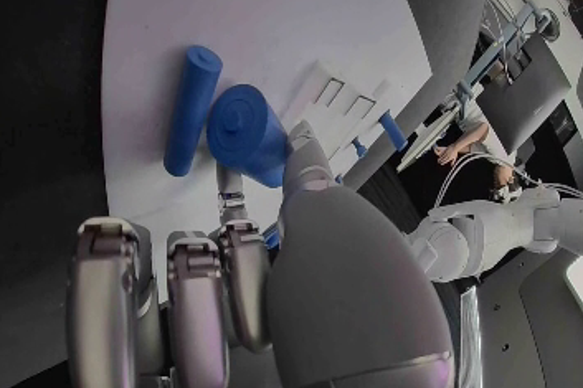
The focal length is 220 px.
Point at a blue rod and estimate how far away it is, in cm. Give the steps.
Location: (192, 109)
Edges: (174, 175), (206, 49)
Apparent span = √((206 - 174)² + (175 - 49)²) = 130 px
Actual span ≈ 4.9 cm
Distance = focal length × actual span / apparent span = 220 × 4.9 / 130 = 8.3 cm
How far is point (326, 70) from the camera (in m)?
0.123
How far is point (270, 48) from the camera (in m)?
0.097
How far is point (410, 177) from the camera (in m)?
2.005
